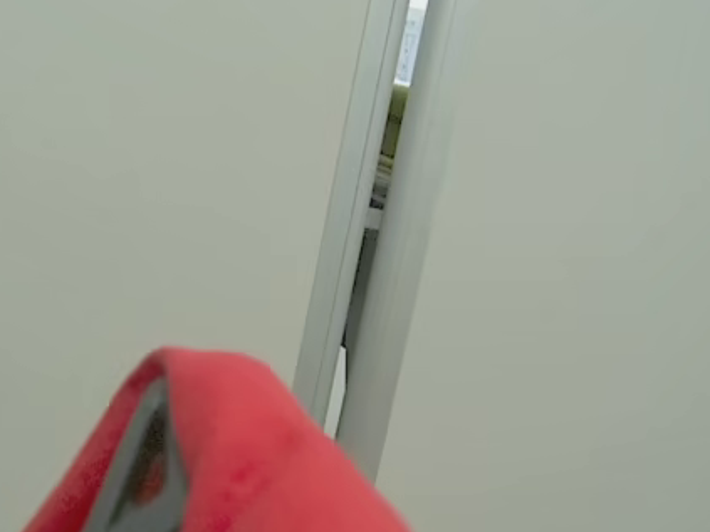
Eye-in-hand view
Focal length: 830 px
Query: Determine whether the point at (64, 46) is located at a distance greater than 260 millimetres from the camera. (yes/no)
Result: Yes
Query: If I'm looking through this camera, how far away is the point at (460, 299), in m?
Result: 0.634 metres
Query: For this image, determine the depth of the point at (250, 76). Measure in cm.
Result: 59.0 centimetres
